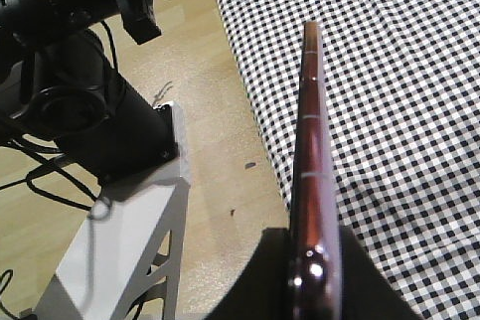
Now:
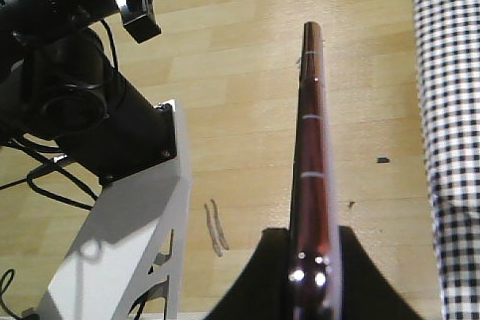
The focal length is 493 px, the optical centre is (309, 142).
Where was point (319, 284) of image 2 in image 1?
moved
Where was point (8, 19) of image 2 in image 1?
moved
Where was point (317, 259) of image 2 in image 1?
moved
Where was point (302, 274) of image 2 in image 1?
moved
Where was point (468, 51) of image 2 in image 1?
[268, 38]
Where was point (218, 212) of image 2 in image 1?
hidden
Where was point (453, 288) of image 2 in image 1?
hidden
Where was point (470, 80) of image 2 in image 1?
[275, 58]
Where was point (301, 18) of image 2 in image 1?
[145, 67]
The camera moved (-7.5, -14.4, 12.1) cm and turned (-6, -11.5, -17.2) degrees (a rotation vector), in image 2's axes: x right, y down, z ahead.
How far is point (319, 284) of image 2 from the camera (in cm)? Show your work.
Match in image 1: it moved, so can't triangulate
Depth ~ 8.6 cm
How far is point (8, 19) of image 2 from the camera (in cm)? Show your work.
Match in image 1: it moved, so can't triangulate
Depth ~ 36.9 cm
